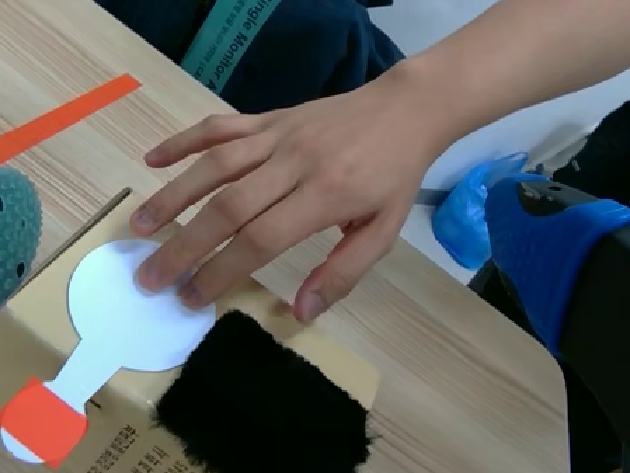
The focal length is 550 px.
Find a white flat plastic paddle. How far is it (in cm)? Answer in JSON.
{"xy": [129, 316], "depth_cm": 24.9}
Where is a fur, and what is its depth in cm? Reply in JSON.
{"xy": [264, 421], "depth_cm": 24.3}
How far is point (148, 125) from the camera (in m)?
0.490
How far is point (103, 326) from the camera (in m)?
0.240
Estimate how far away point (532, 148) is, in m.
1.925
